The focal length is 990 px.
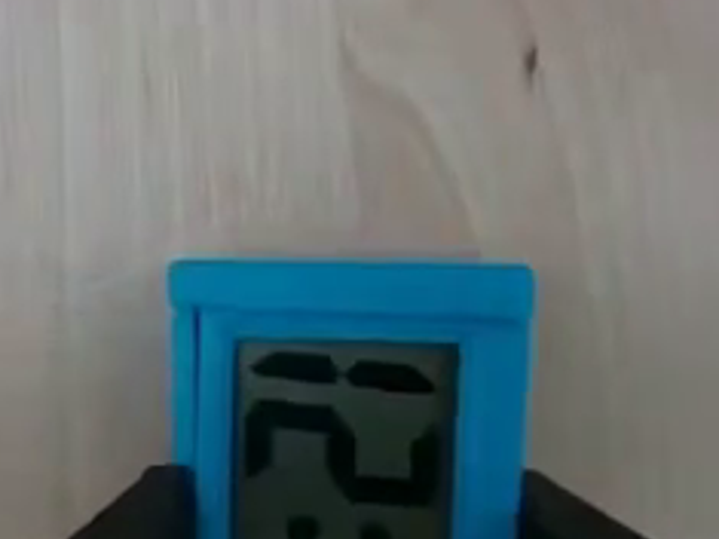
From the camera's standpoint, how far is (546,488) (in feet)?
0.329

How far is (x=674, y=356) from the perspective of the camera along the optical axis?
0.109 metres

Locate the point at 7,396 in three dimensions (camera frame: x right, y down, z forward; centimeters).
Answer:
(-3.9, 1.4, 10.6)

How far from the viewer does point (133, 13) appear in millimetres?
105

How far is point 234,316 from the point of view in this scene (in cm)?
9.6

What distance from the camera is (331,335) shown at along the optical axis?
0.096 m

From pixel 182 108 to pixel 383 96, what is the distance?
0.021 m

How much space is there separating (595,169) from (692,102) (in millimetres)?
12

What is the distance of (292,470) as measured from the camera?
0.097m

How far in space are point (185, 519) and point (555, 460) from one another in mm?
41

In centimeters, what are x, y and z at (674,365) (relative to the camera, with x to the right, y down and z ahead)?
(3.3, 1.0, 10.9)

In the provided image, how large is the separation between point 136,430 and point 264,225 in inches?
1.05

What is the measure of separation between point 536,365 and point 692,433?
0.059 feet

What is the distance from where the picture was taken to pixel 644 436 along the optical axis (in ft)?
0.357

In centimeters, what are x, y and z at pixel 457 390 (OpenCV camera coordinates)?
(0.9, 1.2, 9.7)

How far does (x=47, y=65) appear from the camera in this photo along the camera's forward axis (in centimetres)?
10.5

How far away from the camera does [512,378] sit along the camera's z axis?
0.097 metres
